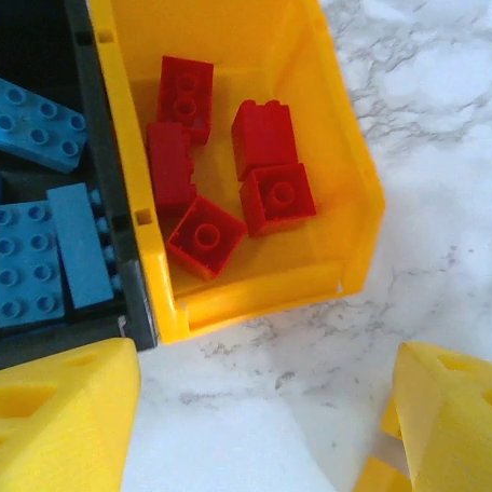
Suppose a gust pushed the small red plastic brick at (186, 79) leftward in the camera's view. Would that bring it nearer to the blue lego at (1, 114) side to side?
yes
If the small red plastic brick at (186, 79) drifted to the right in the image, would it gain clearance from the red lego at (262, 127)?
no
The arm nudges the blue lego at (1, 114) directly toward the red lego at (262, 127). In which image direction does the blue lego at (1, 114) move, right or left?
right
